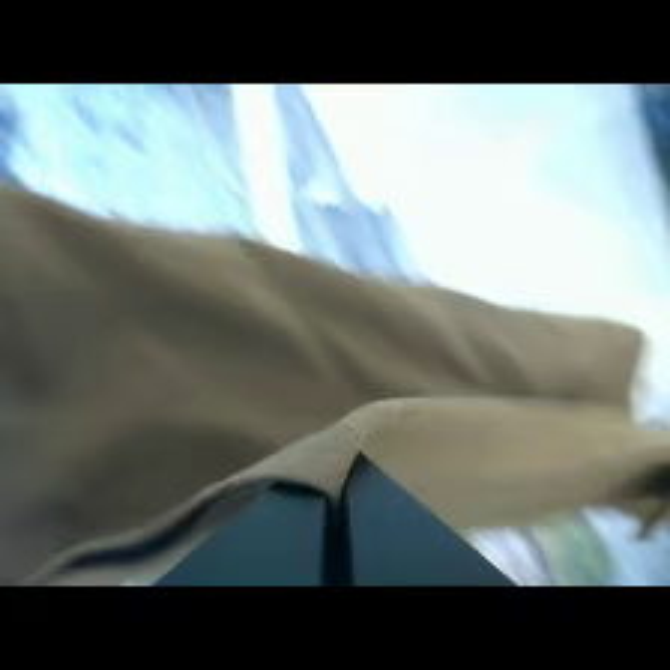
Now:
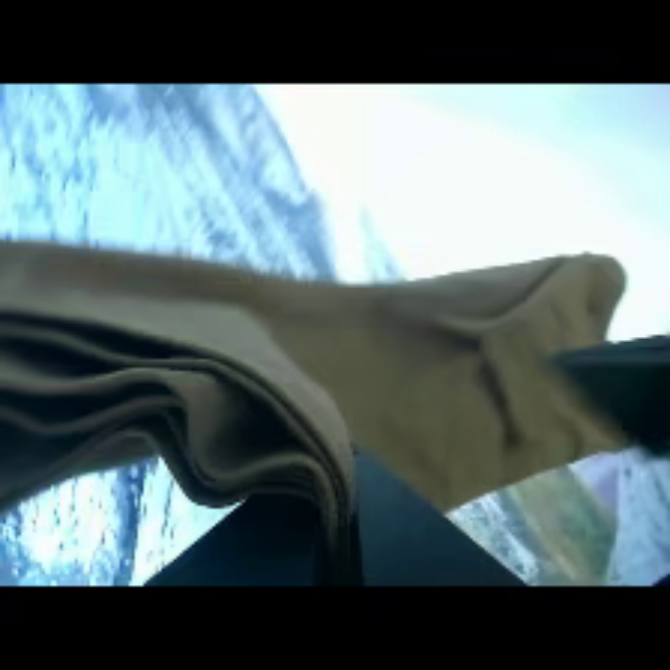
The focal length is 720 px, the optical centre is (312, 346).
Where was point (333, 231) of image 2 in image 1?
[404, 230]
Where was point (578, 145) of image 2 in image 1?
[593, 196]
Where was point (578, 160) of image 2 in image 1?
[593, 209]
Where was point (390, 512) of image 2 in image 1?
on the gripper
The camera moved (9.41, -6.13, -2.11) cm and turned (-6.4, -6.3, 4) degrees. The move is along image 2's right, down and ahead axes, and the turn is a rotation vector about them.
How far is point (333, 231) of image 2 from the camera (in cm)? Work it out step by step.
In image 1: (404, 230)
Lens distortion: small
Without the rotation = (404, 230) rotated by (6.4, 6.3, -4) degrees = (478, 133)
Shift in x = 478 - 333 = 145 px
Pixels from centre = 478 - 312 = 166 px
Depth = (focal length * move right - pixels from centre * move ahead) / shift = (720 * 9.41 - 166 * (-2.11)) / 145 = (6775.2 - (-350.26)) / 145 = 7125.46 / 145 = 49.1 cm
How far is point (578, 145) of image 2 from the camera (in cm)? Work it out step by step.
In image 1: (593, 196)
Lens distortion: small
Without the rotation = (593, 196) rotated by (6.4, 6.3, -4) degrees = (685, 75)
Shift in x = 685 - 578 = 107 px
Pixels from centre = 685 - 312 = 373 px
Depth = (focal length * move right - pixels from centre * move ahead) / shift = (720 * 9.41 - 373 * (-2.11)) / 107 = (6775.2 - (-787.03)) / 107 = 7562.23 / 107 = 70.7 cm
